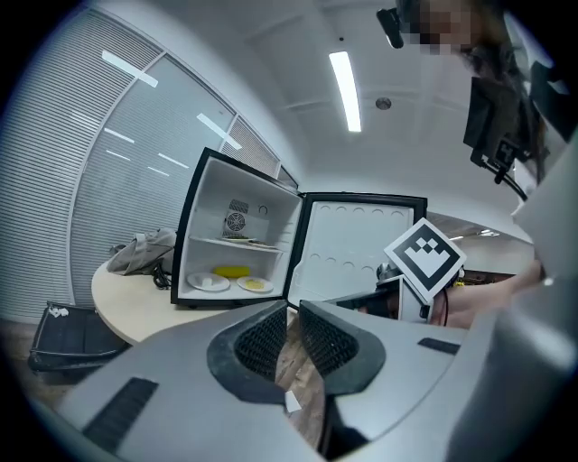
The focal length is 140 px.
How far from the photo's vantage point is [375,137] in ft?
7.570

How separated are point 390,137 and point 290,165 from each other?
223.0 centimetres

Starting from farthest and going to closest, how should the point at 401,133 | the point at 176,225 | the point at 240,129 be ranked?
1. the point at 401,133
2. the point at 240,129
3. the point at 176,225

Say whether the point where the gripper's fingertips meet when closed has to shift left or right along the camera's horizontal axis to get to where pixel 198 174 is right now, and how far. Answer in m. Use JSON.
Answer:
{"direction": "left", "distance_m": 0.263}

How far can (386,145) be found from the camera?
7.308 feet

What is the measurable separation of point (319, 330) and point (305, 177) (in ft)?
11.088

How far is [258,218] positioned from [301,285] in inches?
14.83

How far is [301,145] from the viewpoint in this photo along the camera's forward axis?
9.041ft

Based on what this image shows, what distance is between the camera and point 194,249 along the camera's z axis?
1.626 ft

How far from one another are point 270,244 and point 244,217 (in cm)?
17.6

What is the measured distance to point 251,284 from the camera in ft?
1.726

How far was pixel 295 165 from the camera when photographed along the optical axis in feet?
9.035

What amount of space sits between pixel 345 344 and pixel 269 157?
242.9cm

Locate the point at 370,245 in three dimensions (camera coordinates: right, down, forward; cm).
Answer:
(24.4, 4.4, 37.9)

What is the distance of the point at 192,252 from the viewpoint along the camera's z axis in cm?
49.0

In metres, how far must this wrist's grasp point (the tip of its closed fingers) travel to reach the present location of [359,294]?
0.065

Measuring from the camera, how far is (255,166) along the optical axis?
185.9 centimetres

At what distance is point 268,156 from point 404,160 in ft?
8.502

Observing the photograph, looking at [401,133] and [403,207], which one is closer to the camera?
[403,207]

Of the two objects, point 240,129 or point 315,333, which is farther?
point 240,129

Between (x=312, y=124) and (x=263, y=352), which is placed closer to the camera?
(x=263, y=352)

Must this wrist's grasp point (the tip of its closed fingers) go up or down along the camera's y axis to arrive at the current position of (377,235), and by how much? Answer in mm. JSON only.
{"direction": "up", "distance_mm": 40}

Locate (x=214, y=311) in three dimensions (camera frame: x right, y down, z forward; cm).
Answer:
(-24.6, 26.0, 37.1)

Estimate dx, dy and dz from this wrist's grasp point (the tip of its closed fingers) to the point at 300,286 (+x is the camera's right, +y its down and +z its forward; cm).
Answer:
(2.8, 14.8, 36.7)

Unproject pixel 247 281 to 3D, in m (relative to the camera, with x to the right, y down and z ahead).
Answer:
(-0.180, 0.214, 0.542)

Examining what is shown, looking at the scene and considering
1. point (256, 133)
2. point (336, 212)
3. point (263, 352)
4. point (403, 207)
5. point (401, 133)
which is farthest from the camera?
point (401, 133)

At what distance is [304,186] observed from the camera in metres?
3.118
